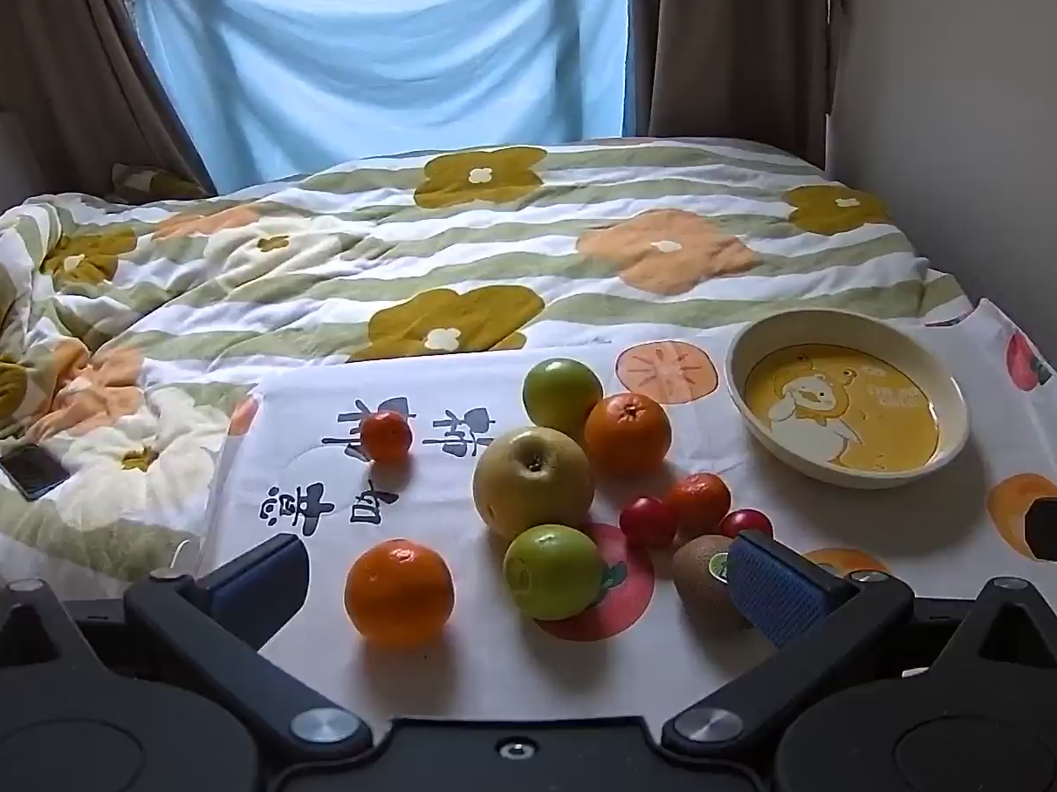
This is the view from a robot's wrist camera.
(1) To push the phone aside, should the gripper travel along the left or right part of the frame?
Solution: Left
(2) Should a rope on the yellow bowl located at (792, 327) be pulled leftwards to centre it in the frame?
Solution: Yes
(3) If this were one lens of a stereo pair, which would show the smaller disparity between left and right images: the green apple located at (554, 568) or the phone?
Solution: The phone
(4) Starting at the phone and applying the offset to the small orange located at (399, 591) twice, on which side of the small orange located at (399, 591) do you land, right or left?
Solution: Right
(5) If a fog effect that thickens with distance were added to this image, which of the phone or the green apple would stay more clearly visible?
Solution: The green apple
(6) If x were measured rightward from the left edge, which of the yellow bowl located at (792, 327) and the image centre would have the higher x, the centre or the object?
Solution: The object
